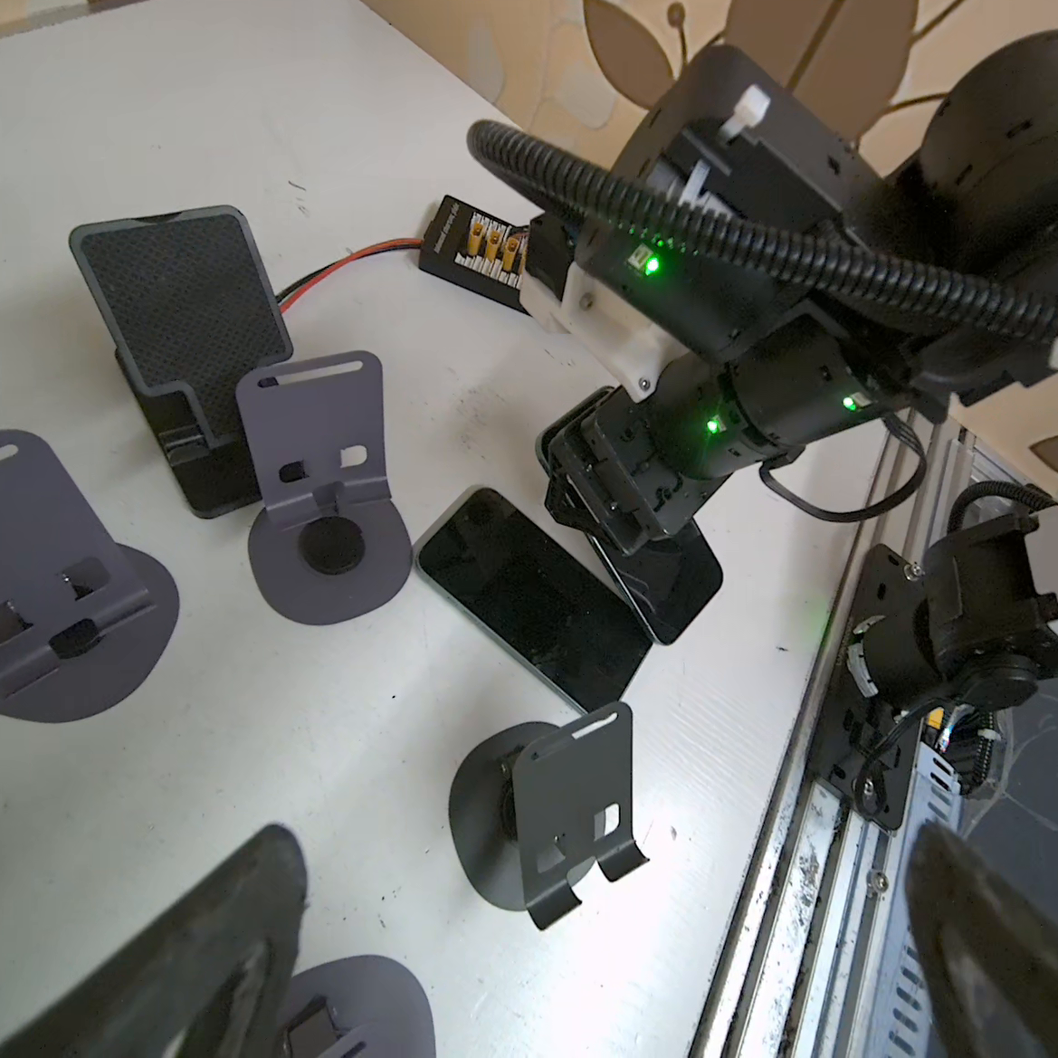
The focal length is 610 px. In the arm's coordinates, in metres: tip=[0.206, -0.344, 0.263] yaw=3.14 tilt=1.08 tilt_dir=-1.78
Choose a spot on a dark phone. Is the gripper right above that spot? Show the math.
Dark phone: pixel (531, 592)
Going straight down, the gripper lands at: (423, 904)
Gap right in the image ≈ 0.040 m
Gap up in the image ≈ 0.154 m
Image right, in the arm's axes = (cos(yaw), sin(yaw)) = (cos(3.14), sin(3.14)) = (-1.000, 0.002)
Image up, in the arm's axes = (-sin(yaw), cos(yaw)) = (-0.002, -1.000)
Move = gap right * image right + gap up * image up = 0.040 * (-1.000, 0.002) + 0.154 * (-0.002, -1.000) = (-0.040, -0.154) m
Target = tip + move = (0.206, -0.344) + (-0.040, -0.154) = (0.166, -0.498) m
Distance to move = sqrt((-0.040)^2 + (-0.154)^2) = 0.159 m
Lined up (within 0.02 m)? 0.159 >= 0.02, so no
